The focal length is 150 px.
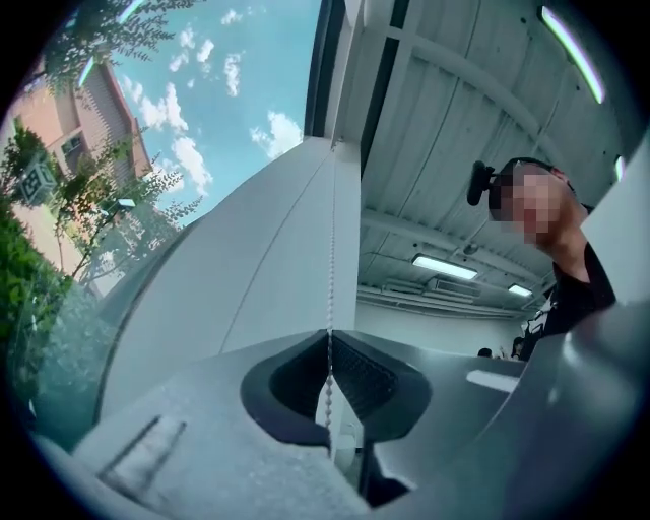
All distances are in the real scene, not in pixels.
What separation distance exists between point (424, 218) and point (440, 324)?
7.844 feet

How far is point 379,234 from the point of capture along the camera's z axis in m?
1.947

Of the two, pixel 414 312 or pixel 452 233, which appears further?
pixel 414 312

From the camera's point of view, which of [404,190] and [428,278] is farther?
[428,278]

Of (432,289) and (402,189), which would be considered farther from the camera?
(432,289)

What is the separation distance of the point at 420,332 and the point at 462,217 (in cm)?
220.6

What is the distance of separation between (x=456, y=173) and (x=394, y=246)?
118.5 cm

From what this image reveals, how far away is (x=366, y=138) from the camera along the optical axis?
3.464 feet

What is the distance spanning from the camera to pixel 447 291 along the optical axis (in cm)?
227.3

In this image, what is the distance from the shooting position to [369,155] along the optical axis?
43.39 inches

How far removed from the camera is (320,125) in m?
0.866

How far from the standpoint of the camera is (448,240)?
1.641 m

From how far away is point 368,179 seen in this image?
1.261 meters

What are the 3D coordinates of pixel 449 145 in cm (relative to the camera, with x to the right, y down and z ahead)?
(112.3, -101.2, 98.2)

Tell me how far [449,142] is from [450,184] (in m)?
0.435

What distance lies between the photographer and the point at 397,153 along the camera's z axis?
3.893ft

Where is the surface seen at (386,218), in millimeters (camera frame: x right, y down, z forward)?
(692, -435, 1659)

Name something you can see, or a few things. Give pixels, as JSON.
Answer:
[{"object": "bead chain", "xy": [332, 265]}]
